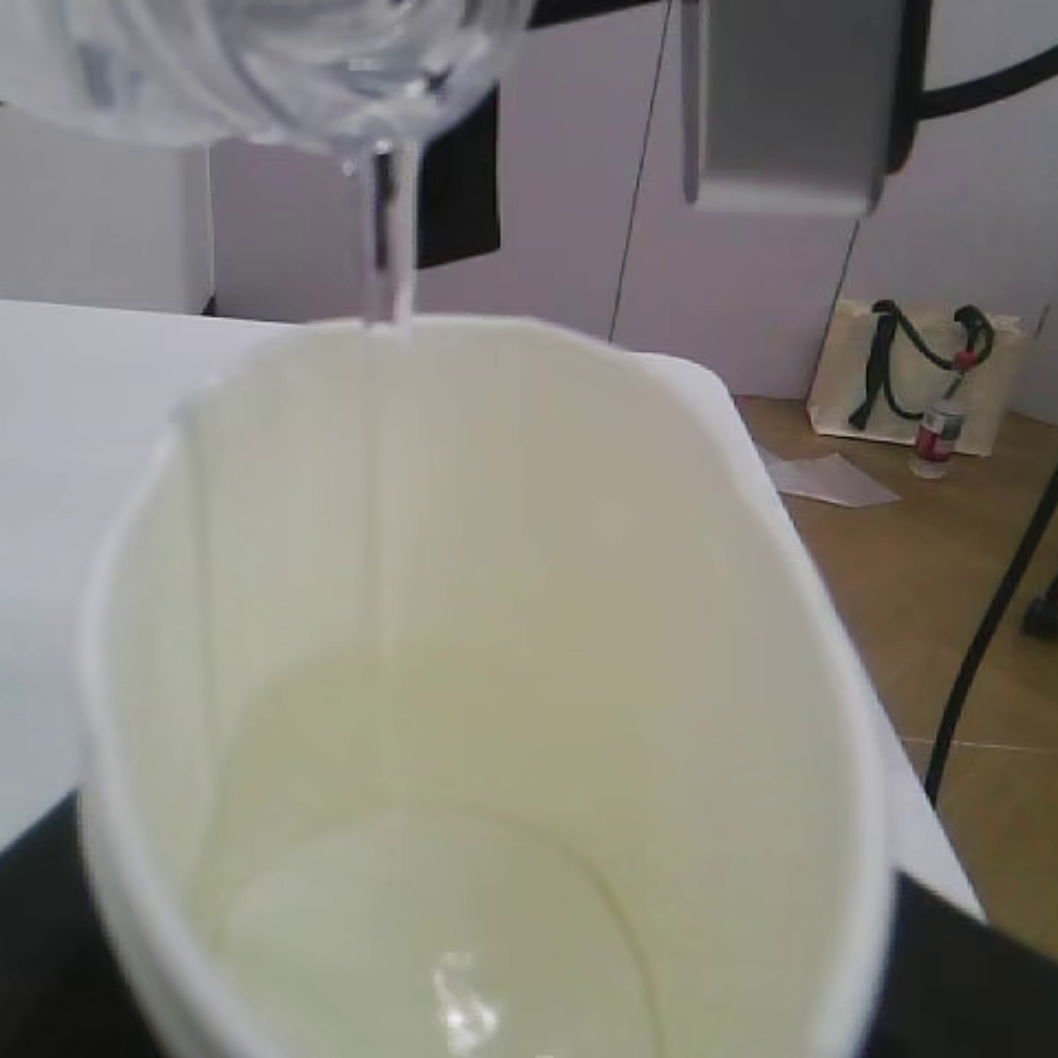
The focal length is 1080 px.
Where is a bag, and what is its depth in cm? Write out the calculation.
Position in the image: (884, 364)
Endpoints: (909, 444), (927, 310)
Size in the image = sqrt((927 - 909)**2 + (444 - 310)**2) = 135 px
True size ~ 24.8 cm
Distance = focal length * true size / size in the image = 1080 * 24.8 / 135 = 198.4 cm
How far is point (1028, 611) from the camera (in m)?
1.515
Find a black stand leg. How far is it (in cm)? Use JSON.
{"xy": [977, 655], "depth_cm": 47.9}
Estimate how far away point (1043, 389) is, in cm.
215.2
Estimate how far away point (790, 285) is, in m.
2.008
